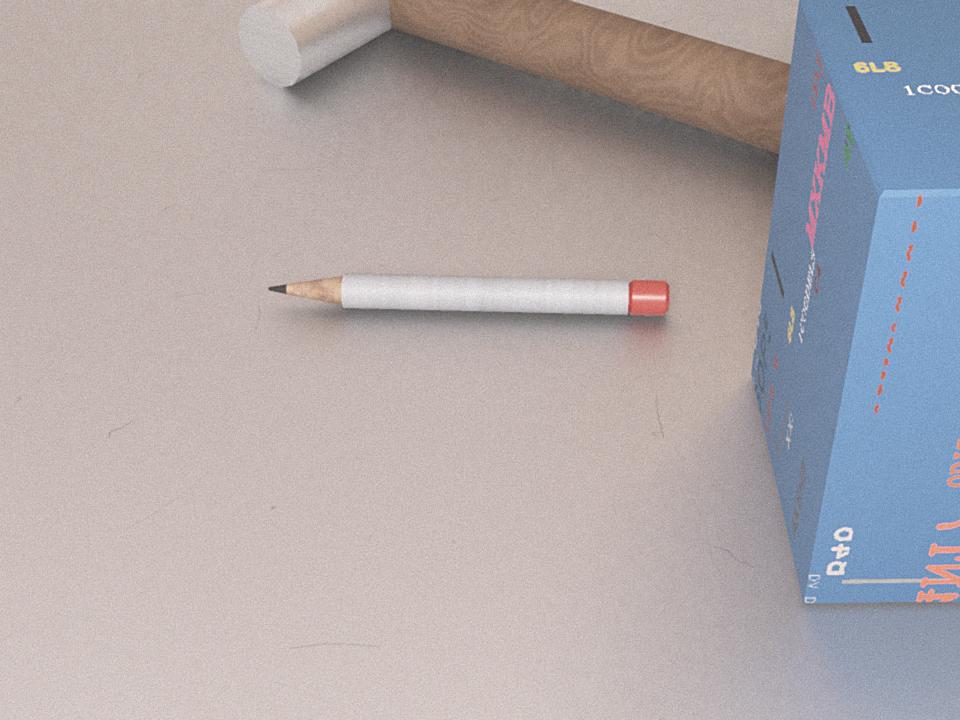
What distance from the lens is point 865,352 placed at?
0.727 feet

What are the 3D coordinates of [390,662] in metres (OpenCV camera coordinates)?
(-0.017, 0.057, 0.254)

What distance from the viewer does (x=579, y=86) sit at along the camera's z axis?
1.362ft

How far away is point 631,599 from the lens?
0.264 meters

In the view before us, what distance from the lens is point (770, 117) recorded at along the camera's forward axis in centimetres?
37.5

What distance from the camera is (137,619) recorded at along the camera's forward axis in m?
0.264

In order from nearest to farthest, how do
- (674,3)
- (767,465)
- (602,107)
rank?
(767,465), (602,107), (674,3)

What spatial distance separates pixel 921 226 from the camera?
20.6 centimetres

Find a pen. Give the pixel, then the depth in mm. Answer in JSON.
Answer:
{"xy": [487, 293], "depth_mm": 331}

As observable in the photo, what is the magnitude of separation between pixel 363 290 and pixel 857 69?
14.2 centimetres

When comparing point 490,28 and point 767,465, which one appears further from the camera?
point 490,28

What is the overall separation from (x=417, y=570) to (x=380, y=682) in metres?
0.028

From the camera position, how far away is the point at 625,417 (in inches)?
12.02

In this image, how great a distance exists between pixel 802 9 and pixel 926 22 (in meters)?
0.023

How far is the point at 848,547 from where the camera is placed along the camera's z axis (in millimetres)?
251

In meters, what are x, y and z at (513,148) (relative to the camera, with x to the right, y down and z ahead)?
(0.010, -0.062, 0.398)

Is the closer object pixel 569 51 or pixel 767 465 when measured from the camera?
pixel 767 465

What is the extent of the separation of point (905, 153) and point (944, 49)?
38 millimetres
